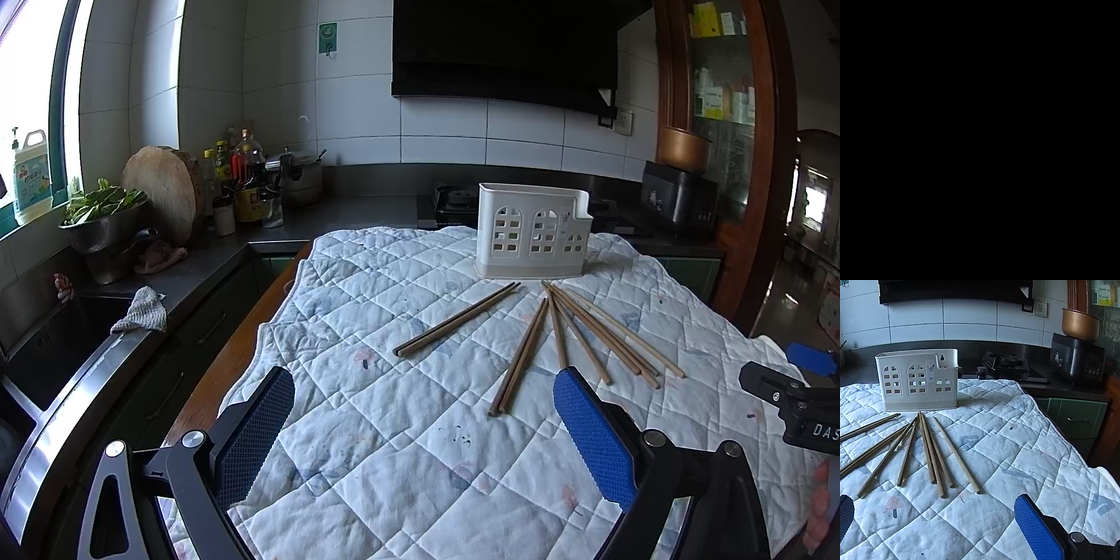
| the white holder at pixel [917, 383] to the quilted cloth at pixel [998, 447] dist | 238 millimetres |
| range the spot at [1063, 349] to the spot at [947, 465] | 904 millimetres |
| the white holder at pixel [917, 383] or the quilted cloth at pixel [998, 447] in front | the quilted cloth |
| the spot at [904, 557] camera range | 164 millimetres |
